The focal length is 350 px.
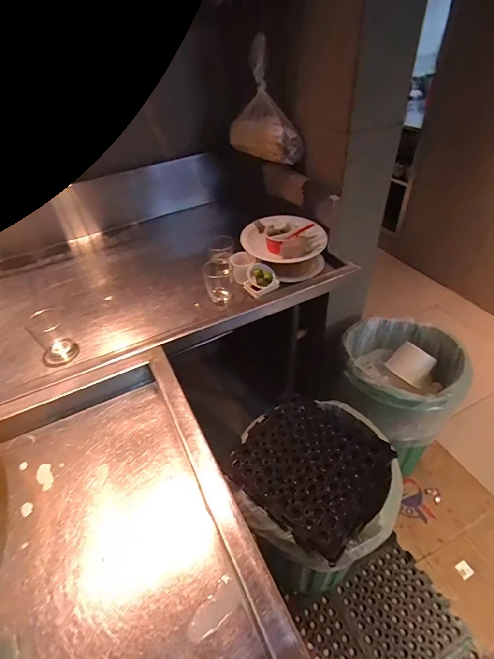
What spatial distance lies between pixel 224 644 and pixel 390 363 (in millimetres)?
933

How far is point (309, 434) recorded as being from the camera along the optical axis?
0.887 meters

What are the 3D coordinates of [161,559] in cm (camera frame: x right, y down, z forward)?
(-12.5, 33.6, 50.9)

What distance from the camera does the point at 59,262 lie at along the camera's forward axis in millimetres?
1157

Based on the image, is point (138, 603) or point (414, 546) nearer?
point (138, 603)

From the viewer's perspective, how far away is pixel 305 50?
3.203 feet

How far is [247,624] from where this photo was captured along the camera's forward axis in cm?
44.6

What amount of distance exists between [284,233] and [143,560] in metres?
0.758

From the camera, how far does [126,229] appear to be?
4.292 ft

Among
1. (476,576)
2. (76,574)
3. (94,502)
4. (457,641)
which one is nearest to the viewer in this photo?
(76,574)

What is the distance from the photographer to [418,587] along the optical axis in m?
1.105

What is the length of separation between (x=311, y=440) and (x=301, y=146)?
0.843 m

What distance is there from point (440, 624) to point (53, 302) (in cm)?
147.2

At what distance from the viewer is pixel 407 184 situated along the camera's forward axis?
2.360 m

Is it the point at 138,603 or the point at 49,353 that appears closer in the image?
the point at 138,603

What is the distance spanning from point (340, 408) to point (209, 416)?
2.844ft

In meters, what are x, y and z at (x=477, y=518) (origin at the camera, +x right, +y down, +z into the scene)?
(0.832, 0.682, 1.258)

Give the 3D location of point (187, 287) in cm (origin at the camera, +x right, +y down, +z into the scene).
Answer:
(-16.1, -11.5, 94.6)

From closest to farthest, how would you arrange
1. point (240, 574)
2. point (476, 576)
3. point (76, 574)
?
point (240, 574) → point (76, 574) → point (476, 576)

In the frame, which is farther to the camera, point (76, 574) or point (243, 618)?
point (76, 574)

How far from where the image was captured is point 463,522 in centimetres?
126.9

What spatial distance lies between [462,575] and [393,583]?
0.236m

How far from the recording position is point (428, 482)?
4.442 ft
